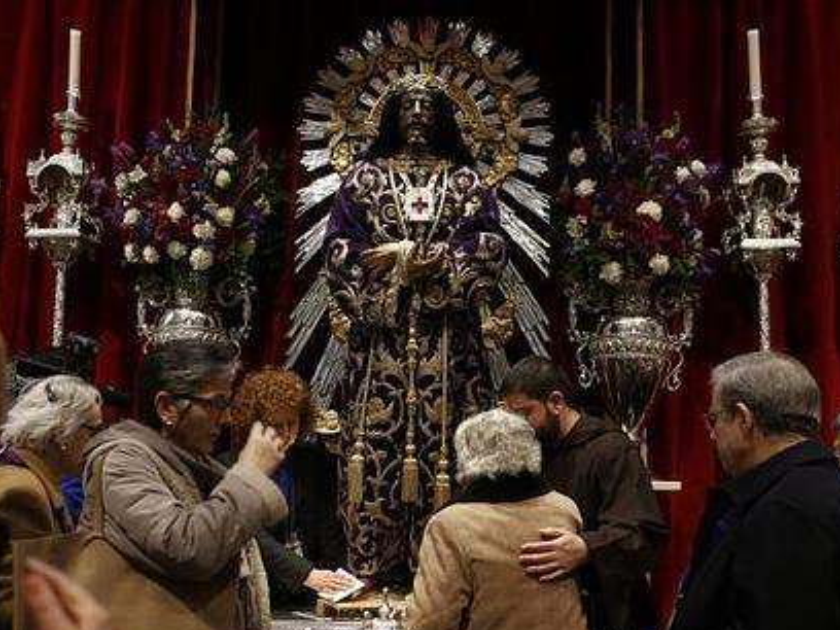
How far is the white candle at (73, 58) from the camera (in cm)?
504.7
